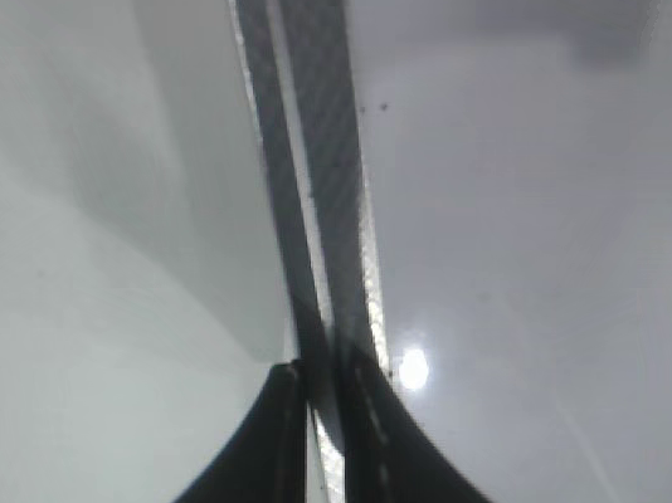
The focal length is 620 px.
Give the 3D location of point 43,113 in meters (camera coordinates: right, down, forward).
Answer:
(-0.054, -0.026, 0.114)

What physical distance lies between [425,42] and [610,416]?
0.12 metres

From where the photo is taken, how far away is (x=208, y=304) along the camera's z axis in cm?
13.8

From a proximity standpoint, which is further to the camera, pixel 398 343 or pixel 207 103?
pixel 398 343

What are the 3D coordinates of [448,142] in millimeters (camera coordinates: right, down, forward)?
(22, -22, 125)

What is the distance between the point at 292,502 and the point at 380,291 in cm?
7.1

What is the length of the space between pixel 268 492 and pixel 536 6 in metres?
0.09

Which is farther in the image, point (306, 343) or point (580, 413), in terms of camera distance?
point (580, 413)

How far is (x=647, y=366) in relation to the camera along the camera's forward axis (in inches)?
6.48

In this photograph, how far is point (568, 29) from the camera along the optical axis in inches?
4.53

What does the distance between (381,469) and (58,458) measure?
0.11m

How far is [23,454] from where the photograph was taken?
152 mm

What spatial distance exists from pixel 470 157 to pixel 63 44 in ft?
0.26

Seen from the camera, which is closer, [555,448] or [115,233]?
[115,233]

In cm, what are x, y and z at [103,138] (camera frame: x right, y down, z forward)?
(-4.5, -2.2, 11.8)

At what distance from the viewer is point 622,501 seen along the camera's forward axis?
0.617 ft

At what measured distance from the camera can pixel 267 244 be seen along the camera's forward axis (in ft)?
0.44

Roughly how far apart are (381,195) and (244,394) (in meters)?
0.06

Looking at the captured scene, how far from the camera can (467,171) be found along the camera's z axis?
12.8 cm

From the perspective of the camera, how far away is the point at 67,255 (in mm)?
129

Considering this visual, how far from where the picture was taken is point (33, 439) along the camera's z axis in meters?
0.15
